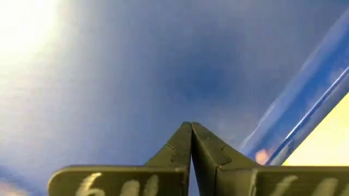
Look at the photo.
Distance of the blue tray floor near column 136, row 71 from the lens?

0.142 m.

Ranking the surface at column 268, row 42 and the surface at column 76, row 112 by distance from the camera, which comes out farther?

The surface at column 76, row 112.

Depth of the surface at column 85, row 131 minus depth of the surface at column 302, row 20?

0.032 m.

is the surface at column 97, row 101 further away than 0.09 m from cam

Yes.

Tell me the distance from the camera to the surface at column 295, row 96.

0.131 m.

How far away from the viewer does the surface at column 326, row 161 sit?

0.143 m.

